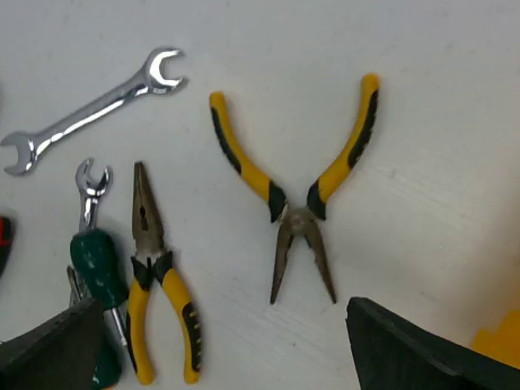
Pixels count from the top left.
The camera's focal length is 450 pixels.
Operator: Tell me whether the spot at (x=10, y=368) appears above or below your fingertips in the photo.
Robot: In the photo, the spot at (x=10, y=368) is below the fingertips.
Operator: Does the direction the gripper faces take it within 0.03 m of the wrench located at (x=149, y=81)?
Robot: No
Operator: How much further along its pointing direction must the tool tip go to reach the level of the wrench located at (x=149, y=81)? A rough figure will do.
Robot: Depth-wise, along the approach, the wrench located at (x=149, y=81) lies in front of the fingers by 0.22 m.
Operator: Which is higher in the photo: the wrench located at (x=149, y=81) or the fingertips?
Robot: In the photo, the wrench located at (x=149, y=81) appears higher than the fingertips.
